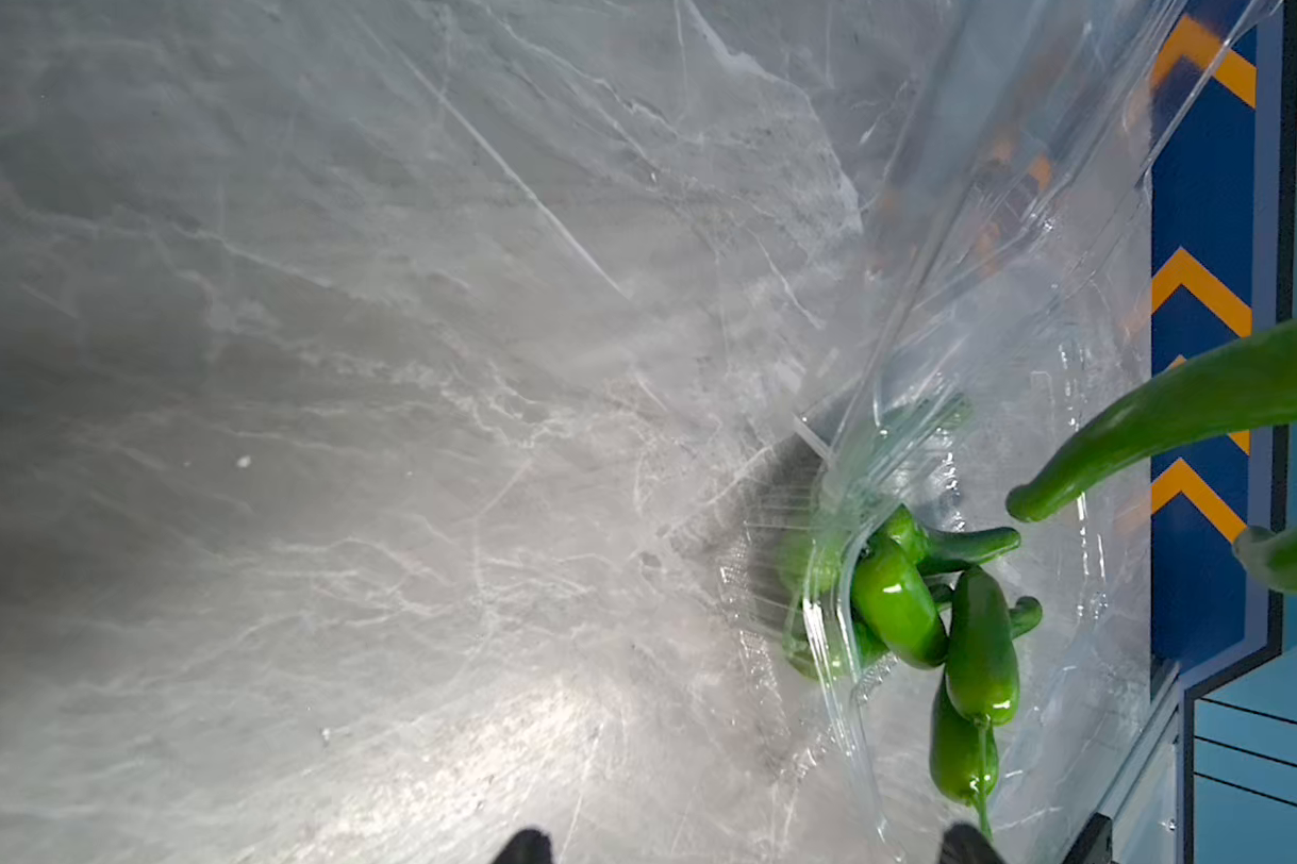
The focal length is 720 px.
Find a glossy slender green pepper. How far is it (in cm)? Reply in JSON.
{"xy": [982, 673], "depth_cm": 23.3}
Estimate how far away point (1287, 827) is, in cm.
61.6
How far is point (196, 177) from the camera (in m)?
0.12
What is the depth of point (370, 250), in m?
0.14
